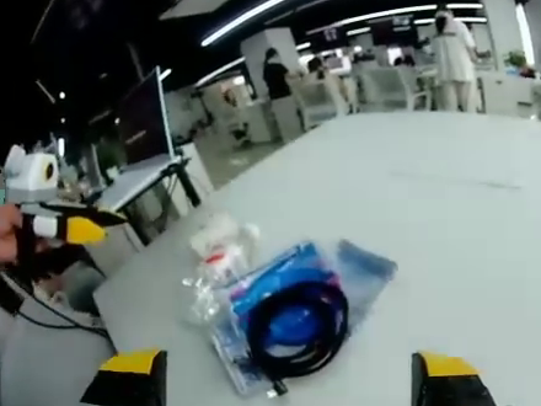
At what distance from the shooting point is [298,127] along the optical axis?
342.8cm

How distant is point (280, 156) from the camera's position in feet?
2.739

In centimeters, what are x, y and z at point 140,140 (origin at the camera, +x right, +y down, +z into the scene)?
(-37.4, -18.7, 67.4)

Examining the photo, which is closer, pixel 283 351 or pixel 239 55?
pixel 283 351

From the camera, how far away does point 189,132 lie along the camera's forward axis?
4629mm

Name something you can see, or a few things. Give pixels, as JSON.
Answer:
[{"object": "black cable", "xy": [299, 330]}]

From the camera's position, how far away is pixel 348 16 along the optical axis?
120.55 inches

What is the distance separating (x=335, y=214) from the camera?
1.435 feet

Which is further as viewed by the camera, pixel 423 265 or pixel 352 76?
pixel 352 76

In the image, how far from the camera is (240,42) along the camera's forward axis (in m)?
4.198

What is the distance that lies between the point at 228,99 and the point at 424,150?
4513 mm

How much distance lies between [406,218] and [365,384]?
0.859 feet

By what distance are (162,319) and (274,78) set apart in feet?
11.443

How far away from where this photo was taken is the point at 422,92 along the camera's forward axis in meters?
2.299

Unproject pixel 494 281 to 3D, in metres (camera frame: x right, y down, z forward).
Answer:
(0.253, 0.080, 0.203)

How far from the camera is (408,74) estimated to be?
2261mm

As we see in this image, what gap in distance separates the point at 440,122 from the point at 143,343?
3.276ft

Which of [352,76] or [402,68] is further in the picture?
[352,76]
